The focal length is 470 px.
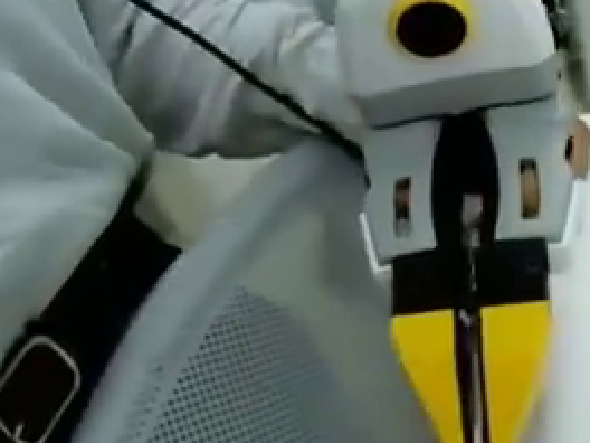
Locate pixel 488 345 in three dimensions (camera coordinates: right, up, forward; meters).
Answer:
(0.052, -0.034, 0.118)

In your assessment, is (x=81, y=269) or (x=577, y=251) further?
(x=577, y=251)

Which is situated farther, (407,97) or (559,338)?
(559,338)

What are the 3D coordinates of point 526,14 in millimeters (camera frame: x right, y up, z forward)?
(65, 69, 126)

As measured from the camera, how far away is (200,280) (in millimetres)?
227

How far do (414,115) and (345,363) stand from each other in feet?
0.474

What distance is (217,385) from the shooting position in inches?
8.23

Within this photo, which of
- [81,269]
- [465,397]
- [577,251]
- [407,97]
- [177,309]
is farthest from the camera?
[577,251]

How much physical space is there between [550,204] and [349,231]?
16.7 cm

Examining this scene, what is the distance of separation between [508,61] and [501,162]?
0.035 m

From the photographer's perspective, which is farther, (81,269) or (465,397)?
(81,269)

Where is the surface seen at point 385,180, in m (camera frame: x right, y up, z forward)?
(0.032, 0.015, 0.171)

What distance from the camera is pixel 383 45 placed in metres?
0.148

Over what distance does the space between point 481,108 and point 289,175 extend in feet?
0.448

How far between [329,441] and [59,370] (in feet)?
0.463

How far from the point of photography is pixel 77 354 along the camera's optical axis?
0.176 m

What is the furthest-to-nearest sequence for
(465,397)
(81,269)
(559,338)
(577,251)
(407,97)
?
(577,251), (559,338), (81,269), (407,97), (465,397)

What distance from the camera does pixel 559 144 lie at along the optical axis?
0.140 metres

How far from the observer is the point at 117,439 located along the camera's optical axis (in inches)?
6.79

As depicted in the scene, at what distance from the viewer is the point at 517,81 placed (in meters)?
0.145

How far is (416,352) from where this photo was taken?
0.128m

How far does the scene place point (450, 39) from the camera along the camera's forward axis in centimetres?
13.8

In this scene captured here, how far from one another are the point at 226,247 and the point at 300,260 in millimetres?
46
